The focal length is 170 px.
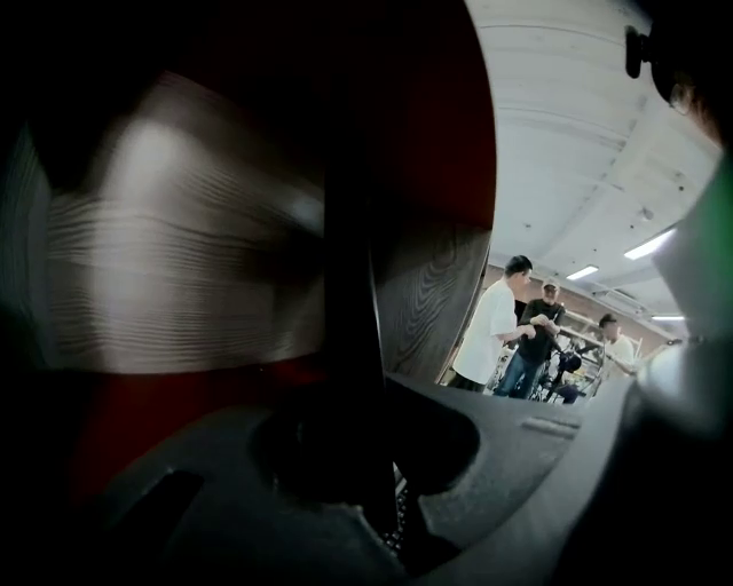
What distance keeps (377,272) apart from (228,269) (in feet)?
0.55

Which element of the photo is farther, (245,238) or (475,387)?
(475,387)

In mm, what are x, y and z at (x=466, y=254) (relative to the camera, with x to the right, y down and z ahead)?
(104, -38, 165)

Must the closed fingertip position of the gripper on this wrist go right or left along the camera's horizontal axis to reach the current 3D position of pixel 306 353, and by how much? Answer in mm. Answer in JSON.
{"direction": "left", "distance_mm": 80}

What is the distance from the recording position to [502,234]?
3.04 metres

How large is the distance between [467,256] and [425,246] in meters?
0.05

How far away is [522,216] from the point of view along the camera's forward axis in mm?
2166

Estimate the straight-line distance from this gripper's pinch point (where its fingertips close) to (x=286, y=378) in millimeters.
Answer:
98

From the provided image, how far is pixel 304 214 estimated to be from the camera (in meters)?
0.14

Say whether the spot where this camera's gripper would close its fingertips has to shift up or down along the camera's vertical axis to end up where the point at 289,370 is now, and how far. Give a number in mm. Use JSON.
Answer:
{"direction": "down", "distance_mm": 29}

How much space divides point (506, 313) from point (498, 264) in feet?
14.23

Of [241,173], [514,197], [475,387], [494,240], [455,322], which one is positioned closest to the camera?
[241,173]

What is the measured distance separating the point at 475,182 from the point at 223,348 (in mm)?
230

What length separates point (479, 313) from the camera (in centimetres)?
99.5

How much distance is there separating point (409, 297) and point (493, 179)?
0.14 meters

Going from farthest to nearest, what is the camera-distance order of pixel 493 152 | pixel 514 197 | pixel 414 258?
pixel 514 197 > pixel 414 258 > pixel 493 152

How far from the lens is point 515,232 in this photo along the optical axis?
272.8 cm

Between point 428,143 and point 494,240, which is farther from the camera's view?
point 494,240

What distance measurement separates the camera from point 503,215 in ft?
7.99

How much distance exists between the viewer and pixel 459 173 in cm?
9.5

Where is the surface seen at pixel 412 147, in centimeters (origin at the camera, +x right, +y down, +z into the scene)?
(2.8, -8.9, 8.8)

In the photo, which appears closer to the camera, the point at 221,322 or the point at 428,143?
the point at 428,143

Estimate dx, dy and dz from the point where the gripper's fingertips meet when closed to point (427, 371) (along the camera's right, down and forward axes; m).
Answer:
(0.059, 0.037, 0.067)

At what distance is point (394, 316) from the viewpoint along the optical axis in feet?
0.68

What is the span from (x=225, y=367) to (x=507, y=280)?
4.392 feet

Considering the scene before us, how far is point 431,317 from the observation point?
18.2cm

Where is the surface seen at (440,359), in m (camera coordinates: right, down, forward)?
(0.078, 0.075, 0.171)
